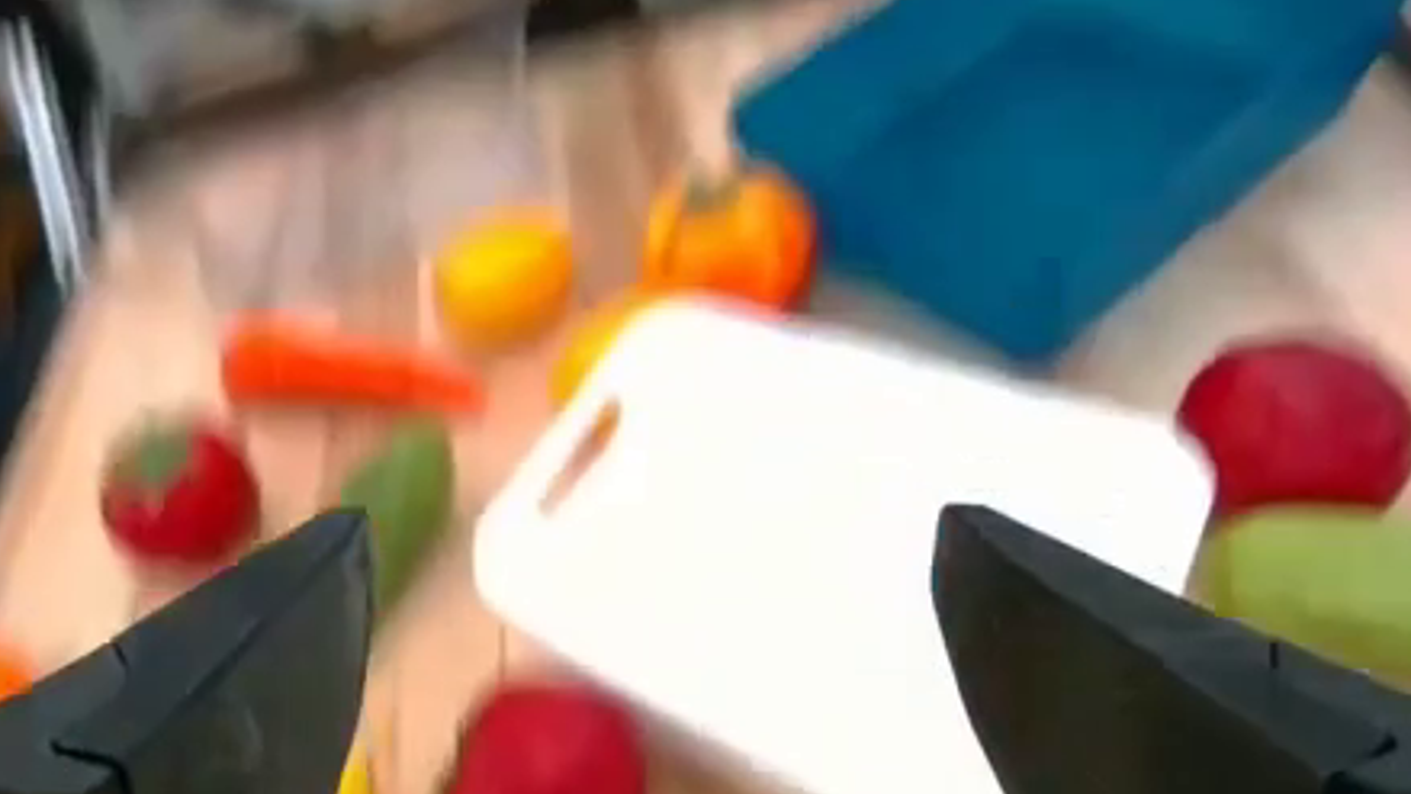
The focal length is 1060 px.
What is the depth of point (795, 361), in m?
0.364
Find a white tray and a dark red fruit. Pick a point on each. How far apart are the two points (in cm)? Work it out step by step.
White tray: pixel (715, 570), depth ≈ 38.6 cm
Dark red fruit: pixel (1300, 416), depth ≈ 32.8 cm
Difference in the image plane ≈ 18.5 cm
Depth difference = 38.6 − 32.8 = 5.8 cm
Total distance = √(difference in the image plane² + depth difference²) = √(18.5² + 5.8²) = 19.4 cm
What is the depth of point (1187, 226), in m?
0.432
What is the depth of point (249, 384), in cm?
51.7
